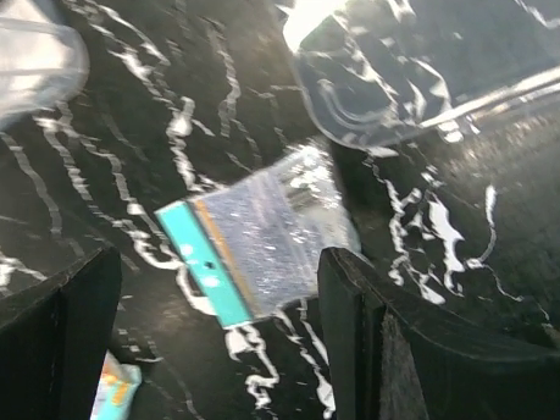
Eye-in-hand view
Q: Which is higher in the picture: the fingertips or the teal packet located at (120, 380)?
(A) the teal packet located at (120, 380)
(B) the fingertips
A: (B) the fingertips
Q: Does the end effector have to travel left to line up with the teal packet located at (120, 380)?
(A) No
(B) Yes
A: (B) Yes
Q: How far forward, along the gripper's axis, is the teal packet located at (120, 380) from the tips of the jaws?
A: 2.0 cm.
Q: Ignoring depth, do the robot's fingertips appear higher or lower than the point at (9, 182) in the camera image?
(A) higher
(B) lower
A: (B) lower
